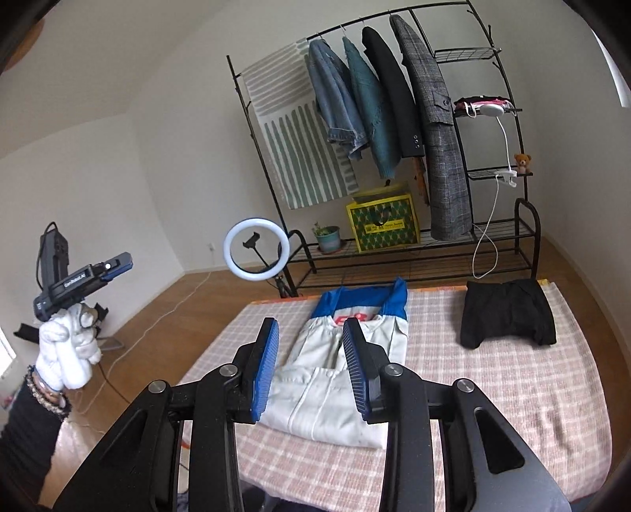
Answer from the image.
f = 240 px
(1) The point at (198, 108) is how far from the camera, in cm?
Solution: 161.3 cm
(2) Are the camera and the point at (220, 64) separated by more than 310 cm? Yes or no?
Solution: No
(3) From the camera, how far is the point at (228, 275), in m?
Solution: 2.301 m
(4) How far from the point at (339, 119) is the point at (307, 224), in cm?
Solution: 83.5 cm
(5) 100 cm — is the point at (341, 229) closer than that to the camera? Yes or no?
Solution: No
